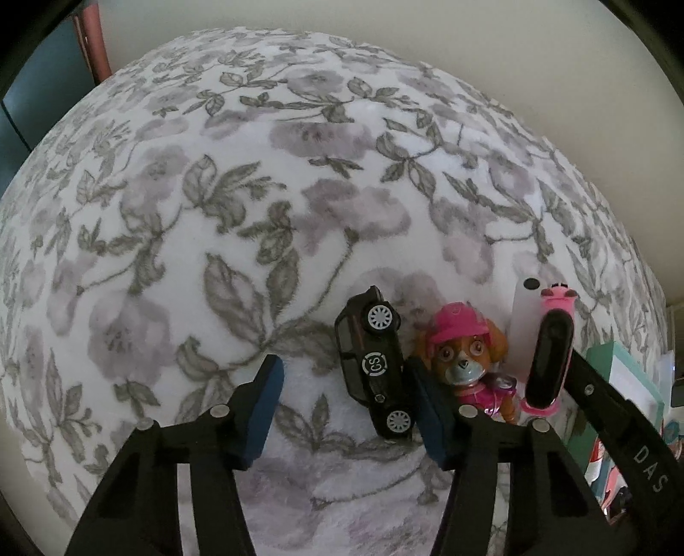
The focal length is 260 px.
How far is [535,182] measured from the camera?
0.597 ft

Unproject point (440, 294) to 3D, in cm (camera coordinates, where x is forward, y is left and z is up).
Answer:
(14.7, -5.9, 0.0)

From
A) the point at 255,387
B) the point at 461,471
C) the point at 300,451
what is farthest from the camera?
the point at 300,451

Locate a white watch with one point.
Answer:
(528, 325)

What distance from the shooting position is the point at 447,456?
6.2 centimetres

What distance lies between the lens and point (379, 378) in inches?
3.79

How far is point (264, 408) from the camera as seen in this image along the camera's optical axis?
0.09m

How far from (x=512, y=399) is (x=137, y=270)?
233 mm

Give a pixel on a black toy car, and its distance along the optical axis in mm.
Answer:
(376,364), 98 mm

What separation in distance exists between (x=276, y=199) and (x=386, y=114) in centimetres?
14.1

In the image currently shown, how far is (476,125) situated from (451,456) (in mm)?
304

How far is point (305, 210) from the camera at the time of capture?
153 millimetres

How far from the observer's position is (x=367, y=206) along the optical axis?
15.9 centimetres

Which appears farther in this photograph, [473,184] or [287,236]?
[473,184]

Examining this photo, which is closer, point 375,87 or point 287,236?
point 287,236

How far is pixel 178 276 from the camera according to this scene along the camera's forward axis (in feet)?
0.43

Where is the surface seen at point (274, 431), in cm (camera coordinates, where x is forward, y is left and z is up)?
(11.4, 3.3, -6.8)

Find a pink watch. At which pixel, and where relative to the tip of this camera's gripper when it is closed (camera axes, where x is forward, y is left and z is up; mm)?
(552, 355), offset (-53, -84, 10)

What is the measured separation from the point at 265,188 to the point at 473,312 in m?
0.14

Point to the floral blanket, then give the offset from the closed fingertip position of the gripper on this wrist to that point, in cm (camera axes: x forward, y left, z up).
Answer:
[299,171], offset (3.1, 2.7, 11.7)

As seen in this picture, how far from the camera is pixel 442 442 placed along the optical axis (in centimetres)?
6.6
